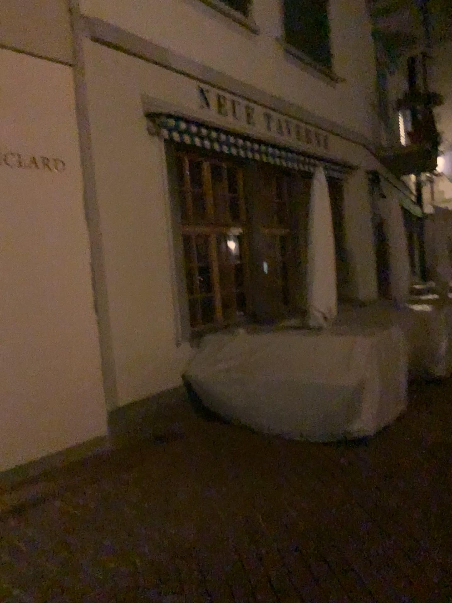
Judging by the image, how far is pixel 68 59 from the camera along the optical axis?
415 centimetres

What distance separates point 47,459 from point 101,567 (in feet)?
4.95

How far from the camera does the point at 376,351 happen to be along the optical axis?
4.29 meters

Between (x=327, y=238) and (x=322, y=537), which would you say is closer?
(x=322, y=537)

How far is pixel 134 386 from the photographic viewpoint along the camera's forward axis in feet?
15.1

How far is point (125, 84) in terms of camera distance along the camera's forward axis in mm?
4637

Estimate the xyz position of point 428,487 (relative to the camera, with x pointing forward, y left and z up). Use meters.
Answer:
(3.49, -1.40, -1.33)

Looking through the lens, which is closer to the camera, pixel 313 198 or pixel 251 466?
pixel 251 466

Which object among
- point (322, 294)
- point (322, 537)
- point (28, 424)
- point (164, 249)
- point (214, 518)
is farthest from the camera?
point (164, 249)

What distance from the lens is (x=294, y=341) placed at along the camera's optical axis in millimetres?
4570

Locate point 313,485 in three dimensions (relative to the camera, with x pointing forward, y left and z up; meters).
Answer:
(3.54, -0.62, -1.33)

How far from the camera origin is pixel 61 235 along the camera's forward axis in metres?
4.08

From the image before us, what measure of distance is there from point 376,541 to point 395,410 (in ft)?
7.03

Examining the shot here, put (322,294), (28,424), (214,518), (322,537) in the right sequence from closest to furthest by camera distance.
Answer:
(322,537) → (214,518) → (28,424) → (322,294)

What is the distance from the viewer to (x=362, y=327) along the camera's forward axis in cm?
480

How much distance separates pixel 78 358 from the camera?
13.7 feet

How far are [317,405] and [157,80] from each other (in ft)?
11.2

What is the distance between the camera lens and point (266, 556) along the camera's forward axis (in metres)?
2.69

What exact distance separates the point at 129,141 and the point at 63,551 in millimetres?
3399

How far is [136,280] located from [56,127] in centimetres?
146

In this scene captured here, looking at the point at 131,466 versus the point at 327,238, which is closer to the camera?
the point at 131,466

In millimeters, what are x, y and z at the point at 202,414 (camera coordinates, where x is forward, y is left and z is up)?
(4977, 222, -1178)

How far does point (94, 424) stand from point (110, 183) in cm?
209
